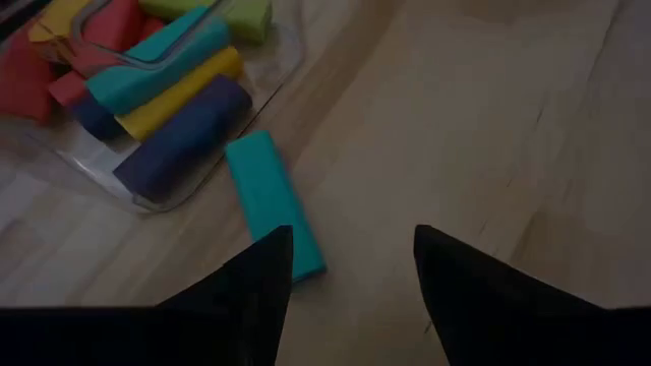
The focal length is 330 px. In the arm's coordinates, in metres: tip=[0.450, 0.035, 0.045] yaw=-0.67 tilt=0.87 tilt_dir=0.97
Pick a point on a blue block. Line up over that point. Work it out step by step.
Blue block: at (270, 201)
Going straight down, the gripper lands at: (359, 275)
Gap right in the image ≈ -0.038 m
Gap up in the image ≈ 0.031 m
Image right, in the arm's axes = (cos(yaw), sin(yaw)) = (cos(-0.67), sin(-0.67)) = (0.784, -0.621)
Image up, in the arm's axes = (-sin(yaw), cos(yaw)) = (0.621, 0.784)
Move = gap right · image right + gap up · image up = -0.038 · (0.784, -0.621) + 0.031 · (0.621, 0.784) = (-0.011, 0.048) m
Target = tip + move = (0.450, 0.035) + (-0.011, 0.048) = (0.439, 0.083) m
Length of the move = √((-0.011)² + 0.048²) = 0.049 m
Lined up before the move (within 0.02 m)? 0.049 ≥ 0.02, so no
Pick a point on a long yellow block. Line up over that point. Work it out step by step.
Long yellow block: at (145, 120)
Going straight down, the gripper lands at: (359, 275)
Gap right in the image ≈ -0.109 m
Gap up in the image ≈ 0.080 m
Image right, in the arm's axes = (cos(yaw), sin(yaw)) = (cos(-0.67), sin(-0.67)) = (0.784, -0.621)
Image up, in the arm's axes = (-sin(yaw), cos(yaw)) = (0.621, 0.784)
Move = gap right · image right + gap up · image up = -0.109 · (0.784, -0.621) + 0.080 · (0.621, 0.784) = (-0.036, 0.130) m
Target = tip + move = (0.450, 0.035) + (-0.036, 0.130) = (0.414, 0.165) m
Length of the move = √((-0.036)² + 0.130²) = 0.135 m
Lined up before the move (within 0.02 m)? 0.135 ≥ 0.02, so no
